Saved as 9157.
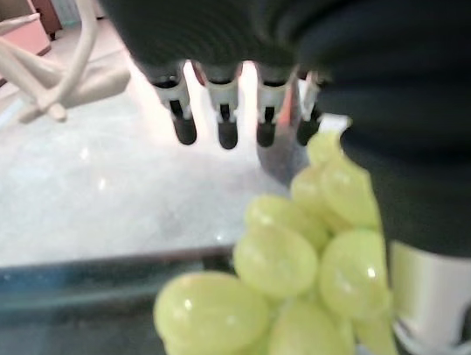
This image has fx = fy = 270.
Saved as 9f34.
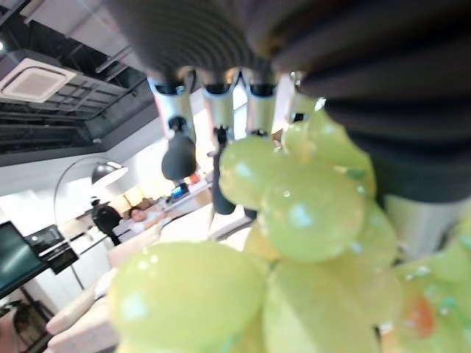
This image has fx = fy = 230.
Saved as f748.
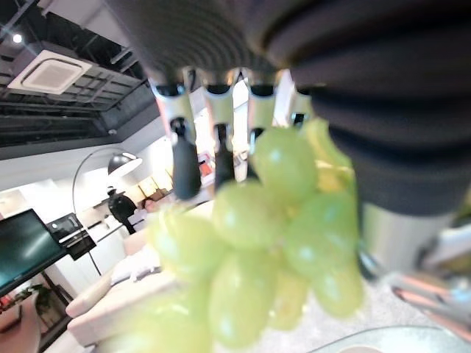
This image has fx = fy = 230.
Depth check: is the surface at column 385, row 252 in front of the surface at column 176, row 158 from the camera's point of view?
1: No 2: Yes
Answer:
2
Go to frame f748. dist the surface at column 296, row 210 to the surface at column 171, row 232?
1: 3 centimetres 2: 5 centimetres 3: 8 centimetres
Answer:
2
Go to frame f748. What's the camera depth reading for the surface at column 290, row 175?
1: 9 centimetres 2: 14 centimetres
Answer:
1
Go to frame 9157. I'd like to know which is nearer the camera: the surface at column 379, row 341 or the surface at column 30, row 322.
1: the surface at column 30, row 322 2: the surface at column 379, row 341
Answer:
2
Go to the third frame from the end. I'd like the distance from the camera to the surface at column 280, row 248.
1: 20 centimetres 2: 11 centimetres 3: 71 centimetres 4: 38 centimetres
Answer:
2
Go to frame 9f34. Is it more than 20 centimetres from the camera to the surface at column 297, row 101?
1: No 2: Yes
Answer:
1
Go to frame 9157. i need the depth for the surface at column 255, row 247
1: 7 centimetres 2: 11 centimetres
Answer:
2
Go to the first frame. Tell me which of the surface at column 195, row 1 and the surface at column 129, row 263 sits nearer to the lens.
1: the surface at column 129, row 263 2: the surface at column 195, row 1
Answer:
2
